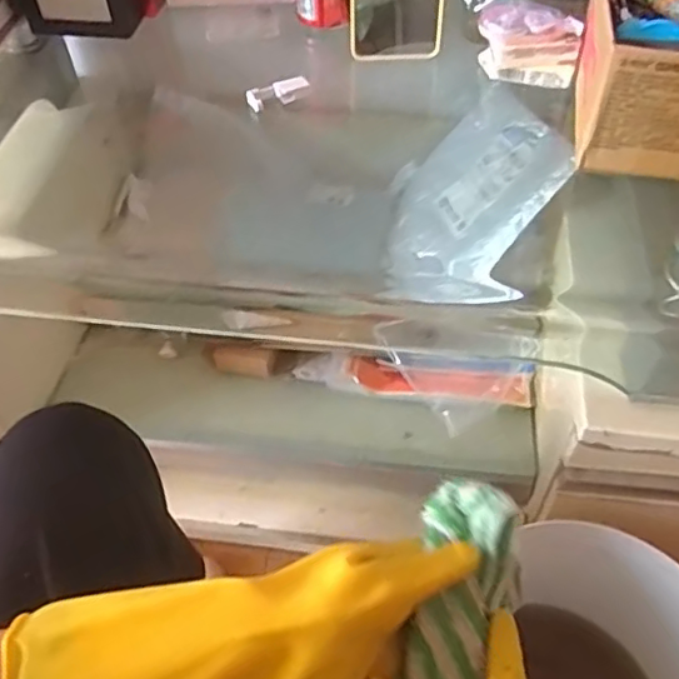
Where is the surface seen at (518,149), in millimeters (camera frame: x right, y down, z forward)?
(205, -218, 802)

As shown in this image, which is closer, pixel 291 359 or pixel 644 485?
pixel 644 485

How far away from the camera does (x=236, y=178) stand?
983mm

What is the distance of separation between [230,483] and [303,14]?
0.525 metres

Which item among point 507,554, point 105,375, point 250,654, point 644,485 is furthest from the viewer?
point 105,375

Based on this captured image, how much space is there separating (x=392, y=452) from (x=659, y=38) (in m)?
0.487

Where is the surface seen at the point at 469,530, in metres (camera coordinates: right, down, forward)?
(0.073, 0.107, 0.397)

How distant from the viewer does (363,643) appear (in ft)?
1.120

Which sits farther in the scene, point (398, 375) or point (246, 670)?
point (398, 375)

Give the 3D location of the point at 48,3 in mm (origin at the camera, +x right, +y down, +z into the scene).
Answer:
(-313, -361, 750)

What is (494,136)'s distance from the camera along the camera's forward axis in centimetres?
82.8

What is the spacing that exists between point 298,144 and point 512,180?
0.311 meters

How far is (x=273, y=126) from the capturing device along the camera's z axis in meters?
0.939

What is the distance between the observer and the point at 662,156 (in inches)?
21.40

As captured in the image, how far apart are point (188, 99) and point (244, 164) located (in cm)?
11.3

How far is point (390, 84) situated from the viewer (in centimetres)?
82.5

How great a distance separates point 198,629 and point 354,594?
0.243ft

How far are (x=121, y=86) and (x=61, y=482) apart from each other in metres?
0.581

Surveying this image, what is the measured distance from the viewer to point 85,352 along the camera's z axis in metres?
0.883

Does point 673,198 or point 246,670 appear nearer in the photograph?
point 246,670

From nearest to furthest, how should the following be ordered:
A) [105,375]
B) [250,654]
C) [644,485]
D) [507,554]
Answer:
[250,654]
[507,554]
[644,485]
[105,375]

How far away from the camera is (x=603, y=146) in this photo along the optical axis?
548 millimetres

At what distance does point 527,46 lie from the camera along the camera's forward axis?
0.625 metres
